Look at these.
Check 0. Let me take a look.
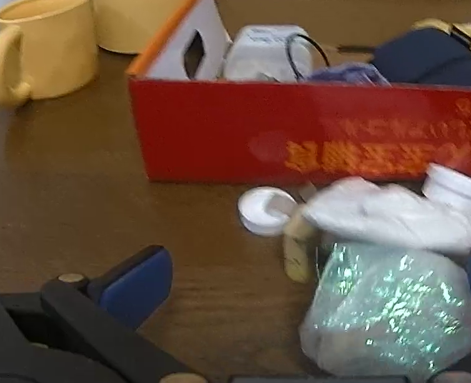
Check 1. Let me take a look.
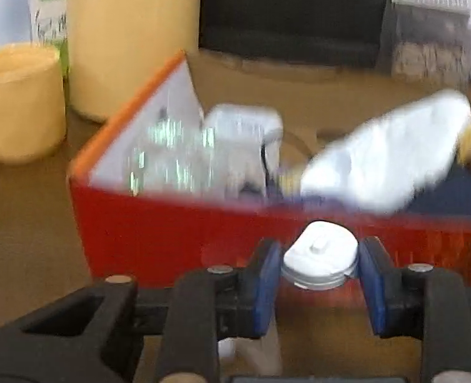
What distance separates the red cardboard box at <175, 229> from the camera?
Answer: 9.0 in.
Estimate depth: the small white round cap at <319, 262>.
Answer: 5.5 in.
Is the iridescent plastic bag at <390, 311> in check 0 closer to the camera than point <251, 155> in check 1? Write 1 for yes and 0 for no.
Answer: 1
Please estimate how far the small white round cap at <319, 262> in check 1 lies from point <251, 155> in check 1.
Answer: 6.9 in.
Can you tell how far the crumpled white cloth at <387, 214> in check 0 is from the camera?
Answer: 6.7 in.
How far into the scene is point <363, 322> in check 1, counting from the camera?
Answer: 9.5 in.
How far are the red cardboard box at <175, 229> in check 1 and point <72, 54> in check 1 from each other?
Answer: 11.0 in.
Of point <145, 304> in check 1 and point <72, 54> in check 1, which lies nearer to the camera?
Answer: Point <145, 304> in check 1.
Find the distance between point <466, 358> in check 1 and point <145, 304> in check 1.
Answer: 2.6 in.
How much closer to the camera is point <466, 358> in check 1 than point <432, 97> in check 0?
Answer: 6.3 in.
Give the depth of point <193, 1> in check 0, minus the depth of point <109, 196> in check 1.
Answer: 5.5 in.
